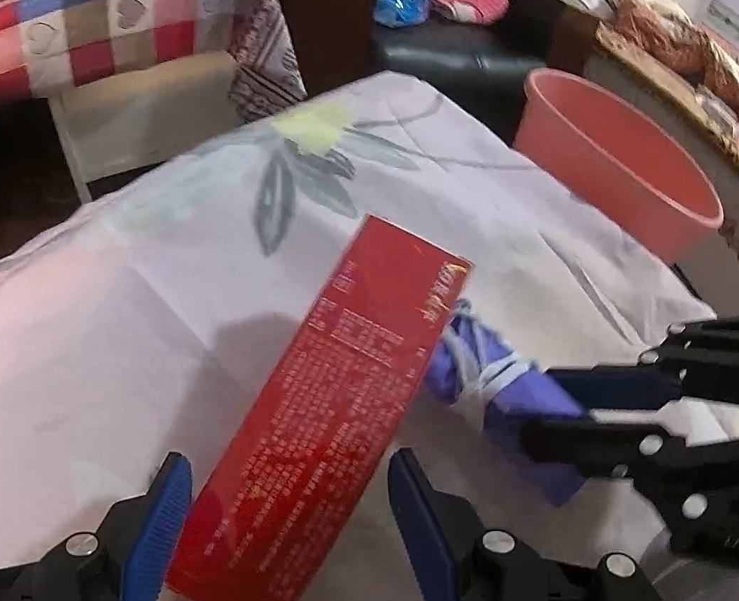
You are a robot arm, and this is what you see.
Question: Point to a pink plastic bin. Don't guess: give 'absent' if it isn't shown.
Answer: (629, 182)

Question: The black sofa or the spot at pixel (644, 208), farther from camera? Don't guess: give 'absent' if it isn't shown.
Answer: The black sofa.

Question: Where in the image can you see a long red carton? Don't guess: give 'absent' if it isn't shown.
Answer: (318, 422)

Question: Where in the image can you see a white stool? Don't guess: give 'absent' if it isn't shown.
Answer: (148, 111)

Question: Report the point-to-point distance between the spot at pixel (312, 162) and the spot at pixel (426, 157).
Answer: About 8.1 cm.

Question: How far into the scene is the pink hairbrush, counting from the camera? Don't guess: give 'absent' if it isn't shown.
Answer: absent

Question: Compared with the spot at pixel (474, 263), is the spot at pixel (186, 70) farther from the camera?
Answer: Yes.

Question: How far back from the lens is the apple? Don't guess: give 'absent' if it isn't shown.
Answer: absent

